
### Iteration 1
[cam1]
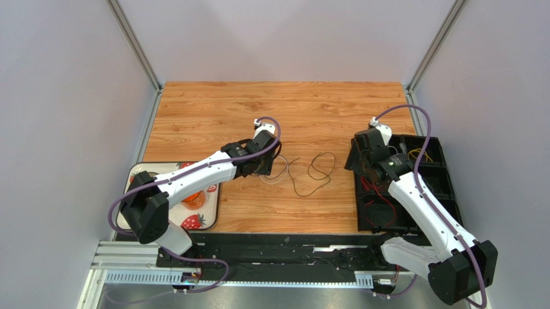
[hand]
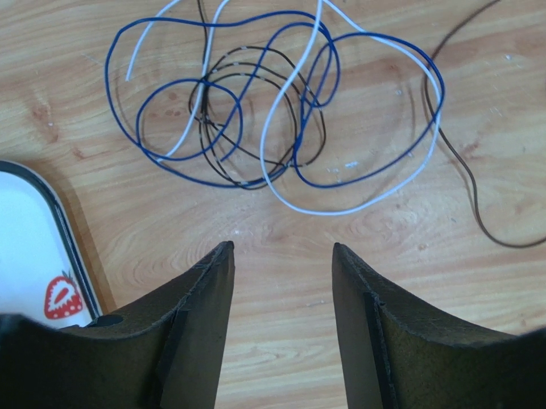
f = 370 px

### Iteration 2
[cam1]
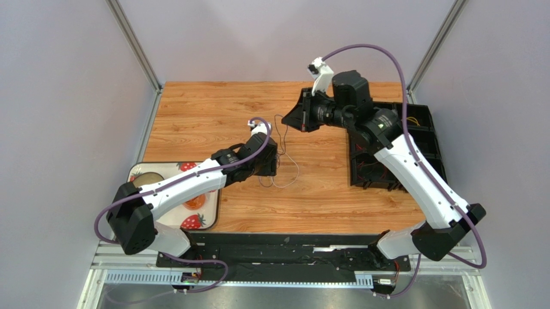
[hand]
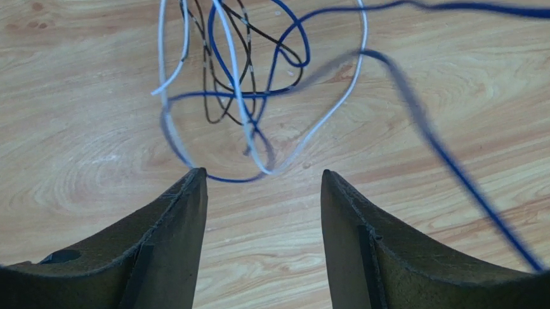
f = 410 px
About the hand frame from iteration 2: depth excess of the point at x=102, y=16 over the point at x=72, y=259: 172 millimeters

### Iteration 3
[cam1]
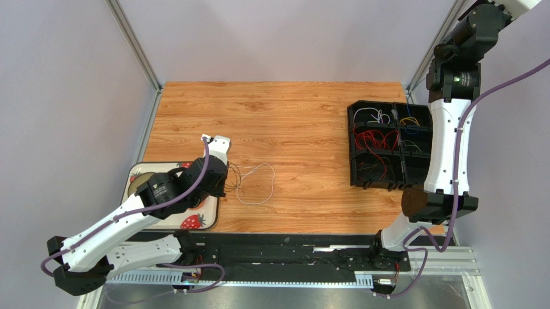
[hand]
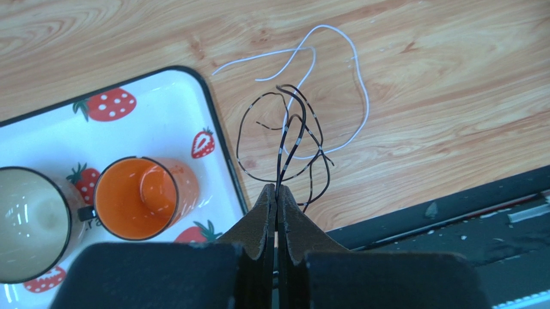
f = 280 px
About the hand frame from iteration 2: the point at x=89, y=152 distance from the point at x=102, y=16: 84 millimeters
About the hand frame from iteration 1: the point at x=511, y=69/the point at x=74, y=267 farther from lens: the point at x=74, y=267
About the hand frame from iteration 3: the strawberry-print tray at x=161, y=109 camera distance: 368 millimeters
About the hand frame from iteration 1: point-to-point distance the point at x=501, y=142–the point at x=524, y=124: 17 millimeters
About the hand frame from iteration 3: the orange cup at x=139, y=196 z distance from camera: 354 millimeters
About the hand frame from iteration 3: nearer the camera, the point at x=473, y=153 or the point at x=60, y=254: the point at x=60, y=254
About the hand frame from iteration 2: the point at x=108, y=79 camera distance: 250 millimeters
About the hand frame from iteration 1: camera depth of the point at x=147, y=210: 261 millimeters
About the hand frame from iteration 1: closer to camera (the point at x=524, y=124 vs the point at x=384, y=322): the point at x=384, y=322
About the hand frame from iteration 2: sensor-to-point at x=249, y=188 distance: 283 millimeters
